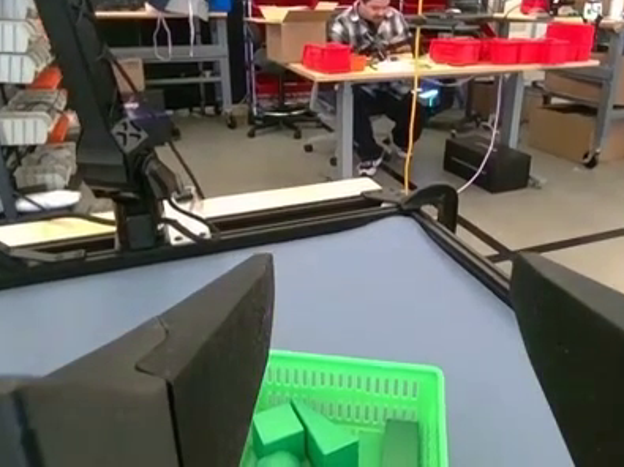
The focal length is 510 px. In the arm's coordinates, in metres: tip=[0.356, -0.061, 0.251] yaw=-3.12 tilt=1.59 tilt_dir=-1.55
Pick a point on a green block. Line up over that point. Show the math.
Green block: pixel (332, 442)
Going straight down, the gripper lands: below the image
Error right in the image ≈ -0.020 m
Error up in the image ≈ 0.164 m
Image right, in the arm's axes = (cos(yaw), sin(yaw)) = (cos(-3.12), sin(-3.12)) = (-1.000, -0.022)
Image up, in the arm's axes = (-sin(yaw), cos(yaw)) = (0.022, -1.000)
Move = error right × image right + error up × image up = -0.020 × (-1.000, -0.022) + 0.164 × (0.022, -1.000) = (0.024, -0.164) m
Target = tip + move = (0.356, -0.061) + (0.024, -0.164) = (0.380, -0.225) m
Distance to move = √(0.024² + (-0.164)²) = 0.166 m
Lined up before moving (within 0.02 m)? 0.166 ≥ 0.02, so no
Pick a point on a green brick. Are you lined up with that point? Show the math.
Green brick: pixel (402, 444)
Going straight down, the gripper lands: below the image
Error right in the image ≈ 0.028 m
Error up in the image ≈ 0.183 m
Image right, in the arm's axes = (cos(yaw), sin(yaw)) = (cos(-3.12), sin(-3.12)) = (-1.000, -0.022)
Image up, in the arm's axes = (-sin(yaw), cos(yaw)) = (0.022, -1.000)
Move = error right × image right + error up × image up = 0.028 × (-1.000, -0.022) + 0.183 × (0.022, -1.000) = (-0.024, -0.184) m
Target = tip + move = (0.356, -0.061) + (-0.024, -0.184) = (0.332, -0.245) m
Distance to move = √((-0.024)² + (-0.184)²) = 0.186 m
Lined up (within 0.02 m)? 0.186 ≥ 0.02, so no
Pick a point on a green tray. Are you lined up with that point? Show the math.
Green tray: pixel (364, 393)
Going straight down, the gripper lands: below the image
Error right in the image ≈ 0.002 m
Error up in the image ≈ 0.210 m
Image right, in the arm's axes = (cos(yaw), sin(yaw)) = (cos(-3.12), sin(-3.12)) = (-1.000, -0.022)
Image up, in the arm's axes = (-sin(yaw), cos(yaw)) = (0.022, -1.000)
Move = error right × image right + error up × image up = 0.002 × (-1.000, -0.022) + 0.210 × (0.022, -1.000) = (0.003, -0.210) m
Target = tip + move = (0.356, -0.061) + (0.003, -0.210) = (0.359, -0.271) m
Distance to move = √(0.003² + (-0.210)²) = 0.210 m
Lined up (within 0.02 m)? 0.210 ≥ 0.02, so no
